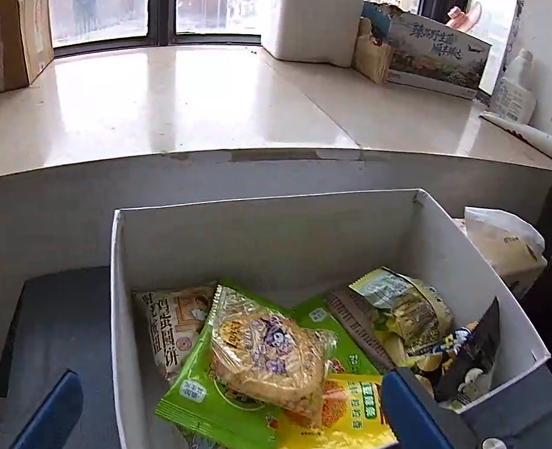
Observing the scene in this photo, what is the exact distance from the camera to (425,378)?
0.244 meters

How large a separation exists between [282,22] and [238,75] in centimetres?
17.8

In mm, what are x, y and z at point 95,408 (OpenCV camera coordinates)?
(-145, 148, 239)

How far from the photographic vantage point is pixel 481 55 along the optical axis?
26.67 inches

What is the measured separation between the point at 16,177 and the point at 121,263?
0.463 ft

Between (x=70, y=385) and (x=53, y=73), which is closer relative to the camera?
(x=70, y=385)

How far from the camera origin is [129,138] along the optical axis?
0.329 metres

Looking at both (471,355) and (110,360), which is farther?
(110,360)

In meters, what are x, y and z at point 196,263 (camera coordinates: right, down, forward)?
(-0.068, 0.033, 0.303)

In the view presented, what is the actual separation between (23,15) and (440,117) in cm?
70.4

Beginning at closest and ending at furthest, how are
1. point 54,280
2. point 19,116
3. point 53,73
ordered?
point 54,280 < point 19,116 < point 53,73

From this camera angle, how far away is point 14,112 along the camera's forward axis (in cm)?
37.8

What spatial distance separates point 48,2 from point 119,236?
0.662 metres

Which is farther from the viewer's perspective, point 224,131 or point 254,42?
point 254,42

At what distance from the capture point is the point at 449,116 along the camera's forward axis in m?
0.569

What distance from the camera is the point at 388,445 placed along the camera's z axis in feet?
0.475

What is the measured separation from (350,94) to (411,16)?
251 millimetres

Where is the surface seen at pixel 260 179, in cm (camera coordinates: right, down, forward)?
(-1.5, -4.5, 35.7)

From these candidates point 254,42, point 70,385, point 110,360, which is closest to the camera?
point 70,385

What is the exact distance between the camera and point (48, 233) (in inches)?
12.25

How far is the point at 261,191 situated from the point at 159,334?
0.579 feet

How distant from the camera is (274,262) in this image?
32.9 cm

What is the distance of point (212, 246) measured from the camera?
298mm
